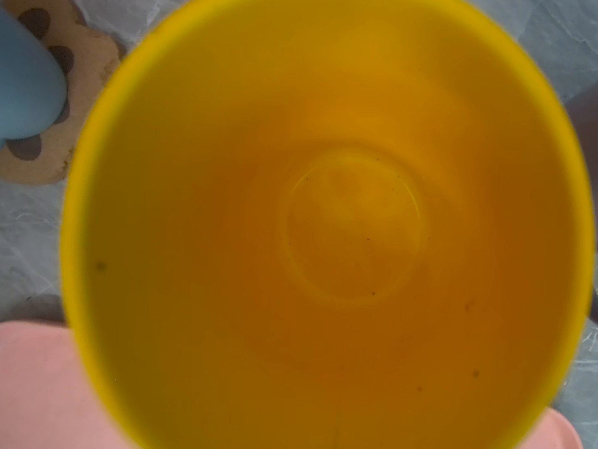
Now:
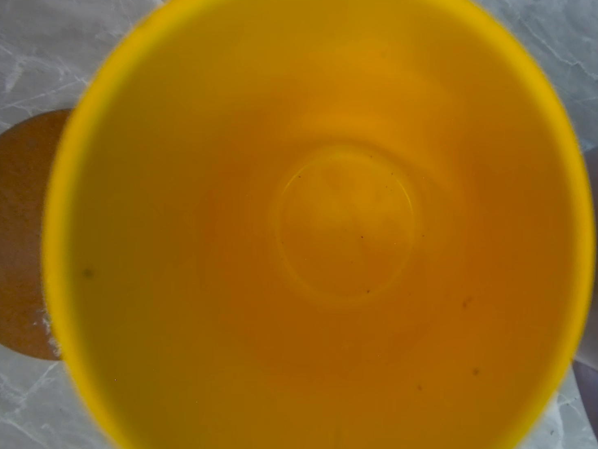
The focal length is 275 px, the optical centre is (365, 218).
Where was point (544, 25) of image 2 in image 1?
[560, 9]
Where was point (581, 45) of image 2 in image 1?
[588, 26]
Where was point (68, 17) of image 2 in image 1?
out of view
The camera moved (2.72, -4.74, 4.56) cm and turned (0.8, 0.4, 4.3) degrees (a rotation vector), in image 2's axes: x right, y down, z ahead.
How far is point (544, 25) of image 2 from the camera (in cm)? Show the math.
Match in image 1: (560, 9)
Lens distortion: small, but non-square pixels can throw off triangulation
Estimated depth ≈ 16.2 cm
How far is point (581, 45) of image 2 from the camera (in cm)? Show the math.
Match in image 1: (588, 26)
Lens distortion: small, but non-square pixels can throw off triangulation
Estimated depth ≈ 16.3 cm
